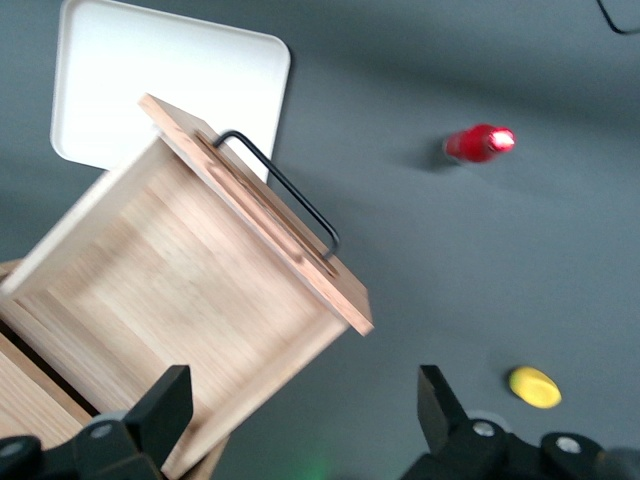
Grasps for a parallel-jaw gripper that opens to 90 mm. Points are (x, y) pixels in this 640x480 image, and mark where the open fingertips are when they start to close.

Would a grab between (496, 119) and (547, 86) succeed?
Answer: No

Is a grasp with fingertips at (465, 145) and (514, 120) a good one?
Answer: Yes

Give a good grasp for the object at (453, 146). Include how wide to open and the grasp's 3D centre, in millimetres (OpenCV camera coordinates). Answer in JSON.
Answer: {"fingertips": [[486, 119], [492, 164]], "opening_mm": 54, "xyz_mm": [200, -119, 466]}

